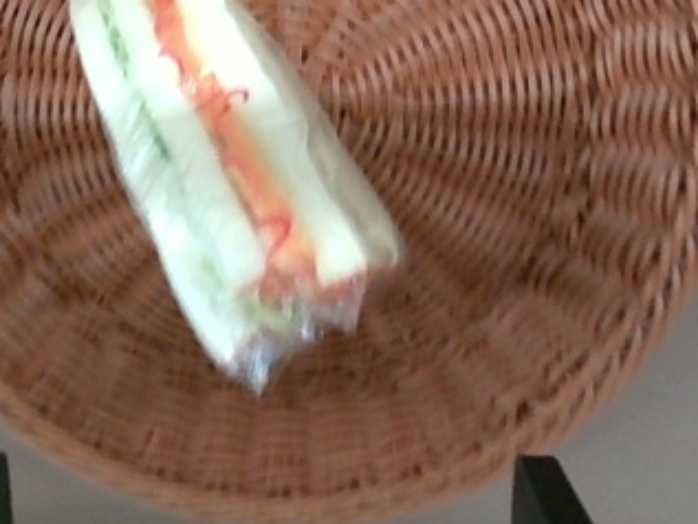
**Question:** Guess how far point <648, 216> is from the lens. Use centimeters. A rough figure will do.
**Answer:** about 29 cm

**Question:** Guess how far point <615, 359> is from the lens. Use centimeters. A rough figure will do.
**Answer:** about 29 cm

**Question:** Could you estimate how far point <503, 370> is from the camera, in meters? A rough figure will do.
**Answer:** about 0.32 m

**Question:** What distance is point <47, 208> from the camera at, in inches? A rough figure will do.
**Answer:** about 13 in

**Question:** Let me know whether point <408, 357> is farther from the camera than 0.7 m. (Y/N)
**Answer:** N

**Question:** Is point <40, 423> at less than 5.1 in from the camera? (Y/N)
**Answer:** N

